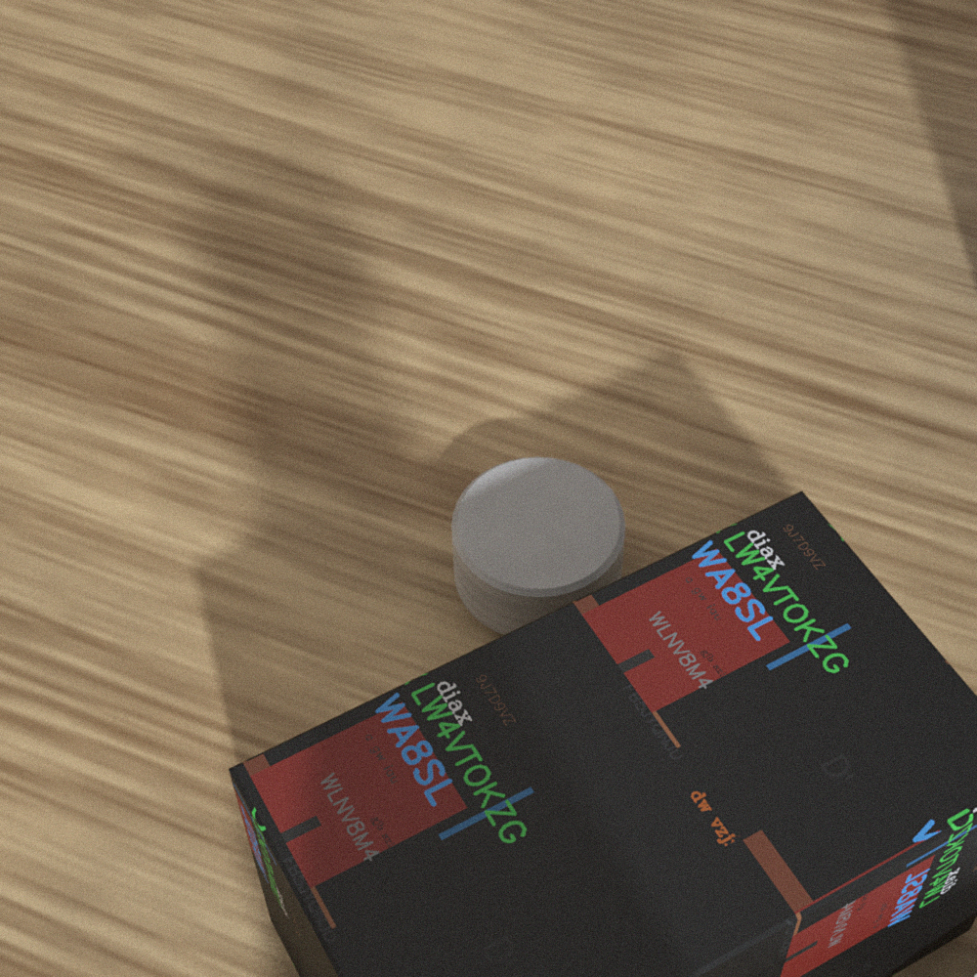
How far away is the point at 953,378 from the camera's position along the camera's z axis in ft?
1.466

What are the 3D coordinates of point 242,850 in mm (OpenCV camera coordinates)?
(-52, 77, 370)

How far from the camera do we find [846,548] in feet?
1.092

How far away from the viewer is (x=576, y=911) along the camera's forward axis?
0.948ft

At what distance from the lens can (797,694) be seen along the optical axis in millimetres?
314

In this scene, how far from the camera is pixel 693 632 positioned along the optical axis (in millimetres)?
322

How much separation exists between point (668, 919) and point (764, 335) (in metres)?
0.207

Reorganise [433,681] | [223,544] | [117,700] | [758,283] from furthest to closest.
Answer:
[758,283]
[223,544]
[117,700]
[433,681]

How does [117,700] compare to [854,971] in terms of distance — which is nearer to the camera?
[854,971]

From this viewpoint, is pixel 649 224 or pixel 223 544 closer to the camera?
pixel 223 544

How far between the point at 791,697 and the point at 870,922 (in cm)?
4.3

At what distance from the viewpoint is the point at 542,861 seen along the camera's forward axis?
0.294m

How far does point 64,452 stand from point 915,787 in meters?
0.233

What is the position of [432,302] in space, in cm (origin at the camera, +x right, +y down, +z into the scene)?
(-1.5, -5.0, 46.6)

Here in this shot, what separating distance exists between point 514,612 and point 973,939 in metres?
0.119

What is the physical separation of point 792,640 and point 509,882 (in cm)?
7.1

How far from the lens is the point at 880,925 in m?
0.318

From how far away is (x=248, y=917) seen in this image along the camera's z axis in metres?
0.360

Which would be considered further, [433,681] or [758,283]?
[758,283]

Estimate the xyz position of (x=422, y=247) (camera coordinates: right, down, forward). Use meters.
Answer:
(-0.018, -0.066, 0.479)

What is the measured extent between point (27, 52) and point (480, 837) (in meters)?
0.335

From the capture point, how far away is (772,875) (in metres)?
0.292

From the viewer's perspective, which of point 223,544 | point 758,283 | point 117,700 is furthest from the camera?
point 758,283
